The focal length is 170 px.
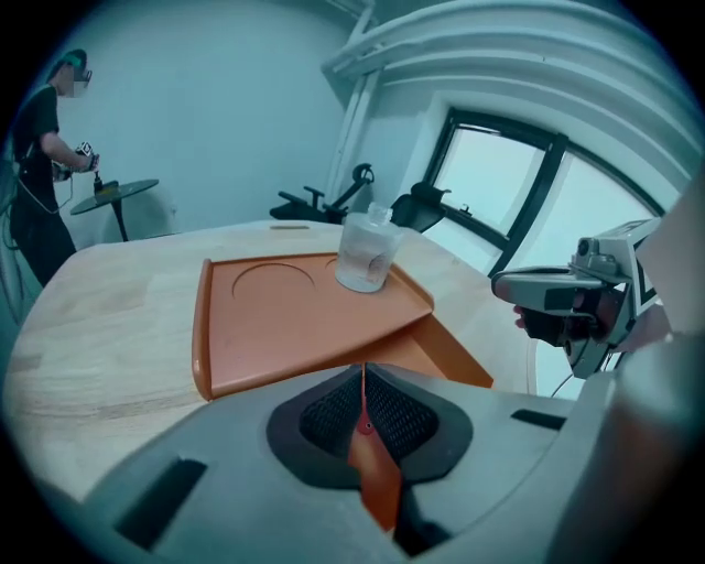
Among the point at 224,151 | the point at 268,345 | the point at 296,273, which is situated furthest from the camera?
the point at 224,151

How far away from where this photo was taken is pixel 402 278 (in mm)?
237

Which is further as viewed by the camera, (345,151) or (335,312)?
(345,151)

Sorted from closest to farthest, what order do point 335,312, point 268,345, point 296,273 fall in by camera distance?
1. point 268,345
2. point 335,312
3. point 296,273

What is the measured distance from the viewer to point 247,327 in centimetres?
11.1

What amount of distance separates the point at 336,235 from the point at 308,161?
1703 millimetres

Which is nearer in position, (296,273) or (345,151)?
(296,273)

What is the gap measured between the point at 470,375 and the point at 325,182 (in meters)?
2.213

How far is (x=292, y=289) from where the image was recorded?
0.528ft

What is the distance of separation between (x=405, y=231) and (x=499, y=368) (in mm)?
698

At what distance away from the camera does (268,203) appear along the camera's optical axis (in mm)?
1647

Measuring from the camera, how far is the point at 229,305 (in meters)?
0.119

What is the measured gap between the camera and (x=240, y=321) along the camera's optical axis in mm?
113

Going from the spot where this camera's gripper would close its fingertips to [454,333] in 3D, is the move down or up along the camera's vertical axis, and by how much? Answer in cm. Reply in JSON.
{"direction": "down", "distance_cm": 4.7}

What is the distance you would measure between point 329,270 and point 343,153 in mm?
1715

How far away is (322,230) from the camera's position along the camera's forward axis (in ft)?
1.610

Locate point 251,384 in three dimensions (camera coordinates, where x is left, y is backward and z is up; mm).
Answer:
(65, -83, -64)

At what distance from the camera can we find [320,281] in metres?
0.184

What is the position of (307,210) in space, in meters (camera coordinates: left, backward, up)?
(0.407, -1.289, 0.589)

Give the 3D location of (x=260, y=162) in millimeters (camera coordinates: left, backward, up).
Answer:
(975, -1333, 1209)

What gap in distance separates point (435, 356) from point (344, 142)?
1.879 meters

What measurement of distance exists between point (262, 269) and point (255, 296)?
0.147ft

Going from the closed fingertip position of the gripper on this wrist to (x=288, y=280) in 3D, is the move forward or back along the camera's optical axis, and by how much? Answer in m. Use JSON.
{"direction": "forward", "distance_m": 0.059}

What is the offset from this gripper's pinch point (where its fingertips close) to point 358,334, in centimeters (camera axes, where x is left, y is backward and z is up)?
(0.7, -3.2, 0.8)

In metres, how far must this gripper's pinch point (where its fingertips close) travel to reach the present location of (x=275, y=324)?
0.076

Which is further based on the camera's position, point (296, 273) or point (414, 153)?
point (414, 153)

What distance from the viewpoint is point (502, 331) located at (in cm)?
34.2
